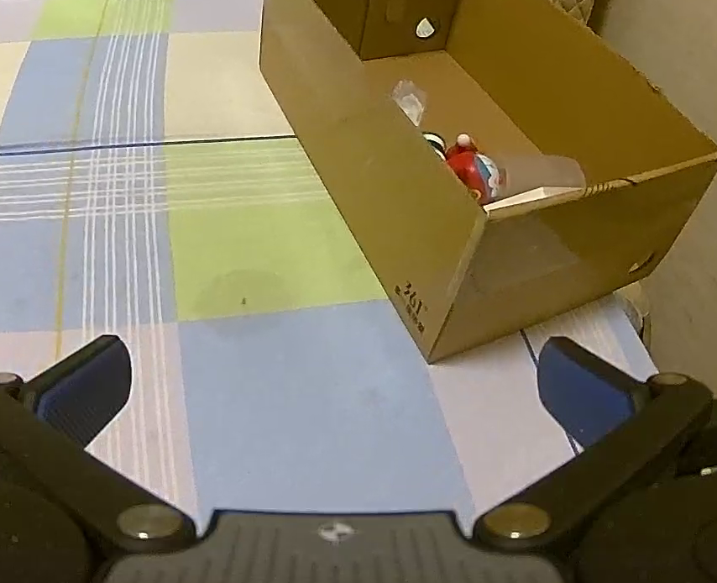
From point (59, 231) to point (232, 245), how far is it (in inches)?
4.95

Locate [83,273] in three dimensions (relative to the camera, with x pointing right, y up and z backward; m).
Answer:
(-0.182, 0.008, -0.390)

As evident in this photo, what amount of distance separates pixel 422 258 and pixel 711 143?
0.724 feet

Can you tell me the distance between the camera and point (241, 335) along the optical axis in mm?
385

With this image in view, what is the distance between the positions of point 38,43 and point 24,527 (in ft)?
2.028

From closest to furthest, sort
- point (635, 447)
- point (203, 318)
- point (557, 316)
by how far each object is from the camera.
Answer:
point (635, 447), point (203, 318), point (557, 316)

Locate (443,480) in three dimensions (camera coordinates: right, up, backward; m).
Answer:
(0.048, -0.109, -0.345)

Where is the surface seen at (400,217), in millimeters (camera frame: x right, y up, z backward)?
(25, 44, -369)

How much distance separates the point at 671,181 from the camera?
0.353m

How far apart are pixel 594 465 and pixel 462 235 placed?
0.245 metres

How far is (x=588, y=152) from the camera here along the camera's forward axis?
0.489m

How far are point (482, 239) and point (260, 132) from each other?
0.272 m

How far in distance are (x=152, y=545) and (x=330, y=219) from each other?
40.5 centimetres

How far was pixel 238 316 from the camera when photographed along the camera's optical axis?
1.287 feet

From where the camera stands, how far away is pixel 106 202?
1.420 feet

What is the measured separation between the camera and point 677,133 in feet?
1.313

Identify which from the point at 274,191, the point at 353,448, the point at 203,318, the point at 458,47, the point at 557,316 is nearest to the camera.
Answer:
the point at 353,448

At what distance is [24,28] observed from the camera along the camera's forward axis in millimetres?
547

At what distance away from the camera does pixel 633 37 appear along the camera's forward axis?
0.952 meters

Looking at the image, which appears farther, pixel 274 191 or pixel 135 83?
pixel 135 83

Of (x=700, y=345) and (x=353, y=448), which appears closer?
(x=353, y=448)

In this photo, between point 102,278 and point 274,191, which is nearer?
point 102,278

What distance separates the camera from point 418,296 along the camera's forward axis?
0.376 m
